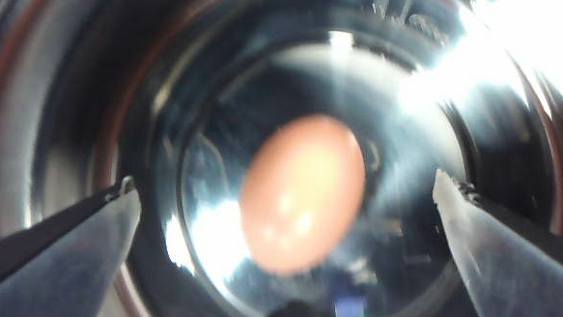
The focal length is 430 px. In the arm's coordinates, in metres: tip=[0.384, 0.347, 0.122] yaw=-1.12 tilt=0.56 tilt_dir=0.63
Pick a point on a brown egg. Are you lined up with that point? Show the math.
Brown egg: at (301, 191)
Spot straight below the gripper: (294, 189)
Error right in the image ~ 0.002 m
Error up in the image ~ 0.000 m
Image right, in the arm's axes = (cos(yaw), sin(yaw)) = (cos(-1.12), sin(-1.12)) = (0.436, -0.900)
Image up, in the arm's axes = (-sin(yaw), cos(yaw)) = (0.900, 0.436)
Move = error right * image right + error up * image up = 0.002 * (0.436, -0.900) + 0.000 * (0.900, 0.436) = (0.001, -0.002) m
New position = tip + move = (0.384, 0.347) + (0.001, -0.002) = (0.385, 0.345) m
Distance to move = sqrt(0.001**2 + (-0.002)**2) = 0.002 m
Lined up (within 0.02 m)? 0.002 < 0.02, so yes
